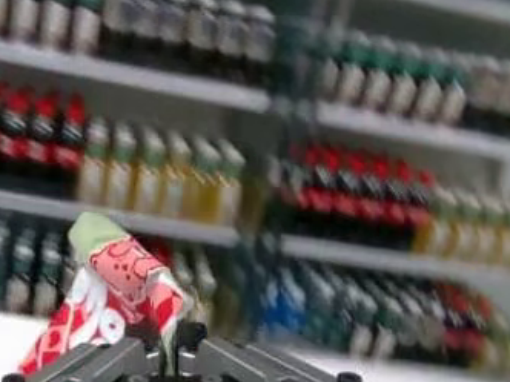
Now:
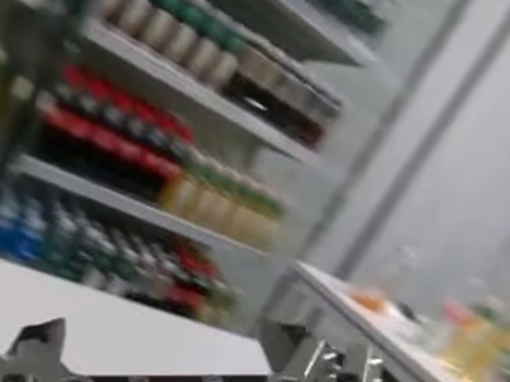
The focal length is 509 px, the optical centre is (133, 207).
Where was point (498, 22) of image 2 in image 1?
out of view
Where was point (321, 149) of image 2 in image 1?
out of view
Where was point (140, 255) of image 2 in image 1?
[404, 306]
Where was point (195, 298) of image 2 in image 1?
[476, 339]
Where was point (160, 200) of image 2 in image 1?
[416, 247]
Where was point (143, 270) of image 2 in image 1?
[410, 321]
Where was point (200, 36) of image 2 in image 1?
[419, 83]
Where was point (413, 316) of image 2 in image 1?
out of view
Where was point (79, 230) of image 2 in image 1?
[337, 294]
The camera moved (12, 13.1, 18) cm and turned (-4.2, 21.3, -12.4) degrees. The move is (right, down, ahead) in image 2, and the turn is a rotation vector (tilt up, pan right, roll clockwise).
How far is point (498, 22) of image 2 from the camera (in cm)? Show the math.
Match in image 1: out of view, so can't triangulate
Depth by eye ≈ 246.8 cm
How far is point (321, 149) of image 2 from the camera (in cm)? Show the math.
Match in image 1: out of view, so can't triangulate
Depth by eye ≈ 161.7 cm
